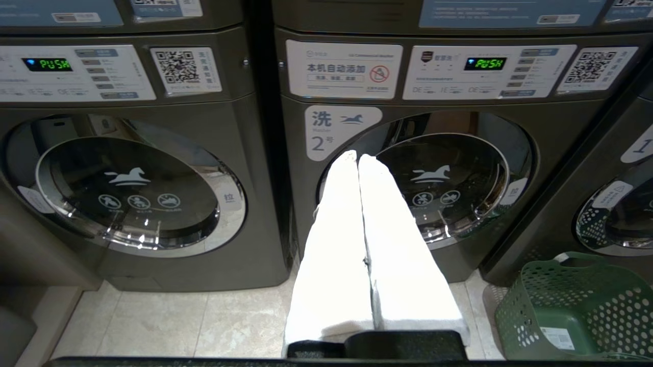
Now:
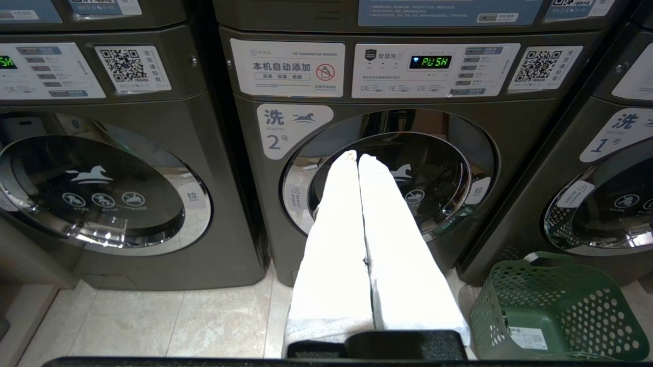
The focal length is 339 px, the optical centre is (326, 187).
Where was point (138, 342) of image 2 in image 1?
[165, 343]
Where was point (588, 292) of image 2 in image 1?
[617, 292]
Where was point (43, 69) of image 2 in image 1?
[97, 71]
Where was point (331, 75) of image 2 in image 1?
[385, 76]
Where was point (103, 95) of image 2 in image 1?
[153, 96]
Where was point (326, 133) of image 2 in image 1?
[371, 134]
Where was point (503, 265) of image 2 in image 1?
[533, 266]
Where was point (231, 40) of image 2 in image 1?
[288, 41]
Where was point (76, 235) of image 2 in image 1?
[111, 238]
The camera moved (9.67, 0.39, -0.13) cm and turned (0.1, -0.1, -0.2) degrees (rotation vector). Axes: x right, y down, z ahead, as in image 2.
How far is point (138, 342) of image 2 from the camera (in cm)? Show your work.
Match in image 1: (165, 343)
Lens distortion: small
Corrected for the turn = (165, 343) rotated by (-0.1, 0.1, 0.2) degrees = (165, 343)
Shift in x = 165 - 138 = 27 px
Pixels from centre = 165 - 326 = -161 px
Depth = (focal length × move right - pixels from centre × move ahead) / shift = (339 × 9.67 - (-161) × (-0.13)) / 27 = (3278.13 - 20.93) / 27 = 3257.2 / 27 = 120.6 cm
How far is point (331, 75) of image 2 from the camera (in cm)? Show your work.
Match in image 1: (385, 76)
Lens distortion: small
Corrected for the turn = (385, 76) rotated by (-0.1, 0.1, 0.2) degrees = (386, 77)
Shift in x = 386 - 331 = 55 px
Pixels from centre = 386 - 326 = 60 px
Depth = (focal length × move right - pixels from centre × move ahead) / shift = (339 × 9.67 - 60 × (-0.13)) / 55 = (3278.13 - (-7.8)) / 55 = 3285.93 / 55 = 59.7 cm
